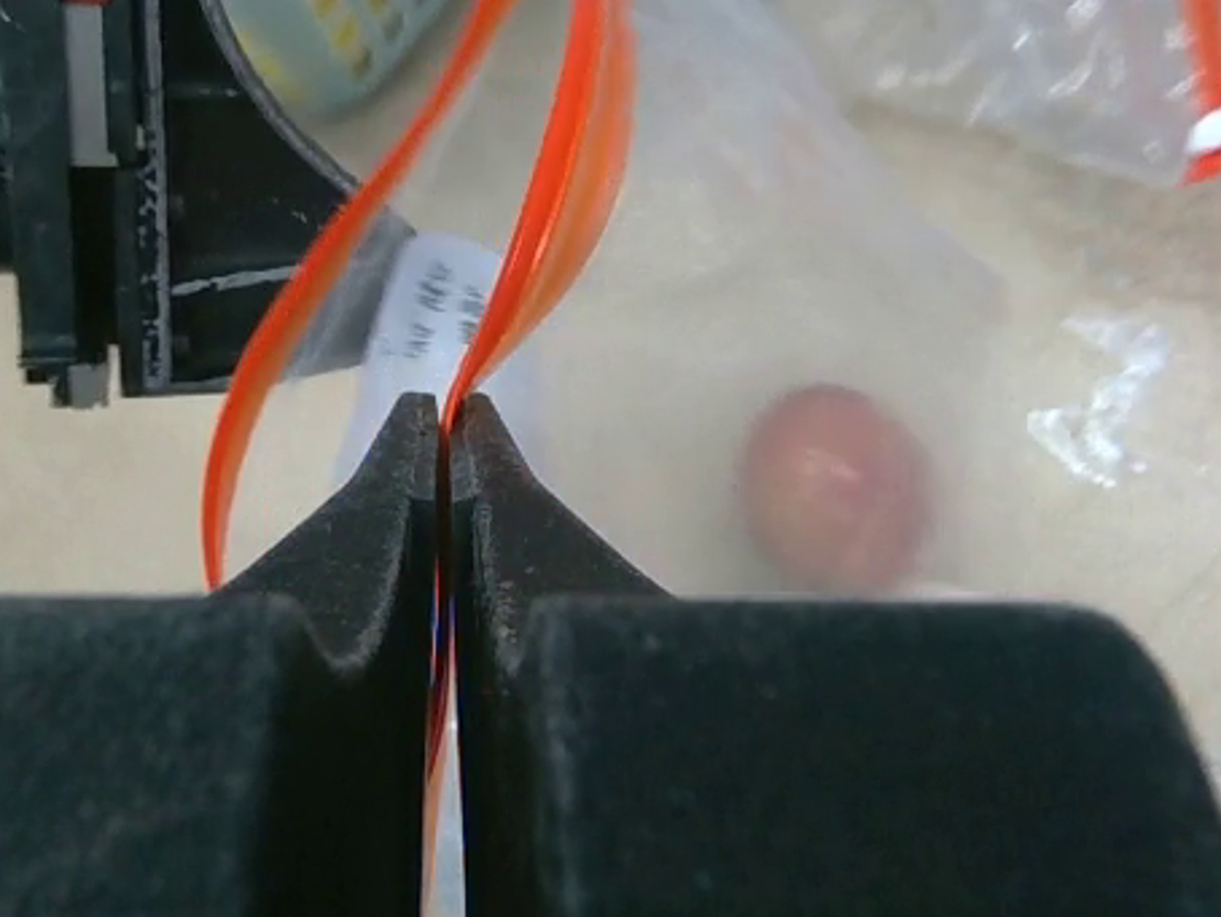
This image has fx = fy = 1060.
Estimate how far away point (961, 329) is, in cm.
37.6
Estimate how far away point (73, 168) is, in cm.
19.3
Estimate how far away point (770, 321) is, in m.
0.399
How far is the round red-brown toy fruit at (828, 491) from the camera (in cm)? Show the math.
True size: about 6.2 cm
Opposite edges: (743, 498), (928, 484)
Apparent size = sqrt((928 - 743)^2 + (498 - 484)^2) = 186 px
Distance = focal length * true size / apparent size = 1060 * 6.2 / 186 = 35.3 cm
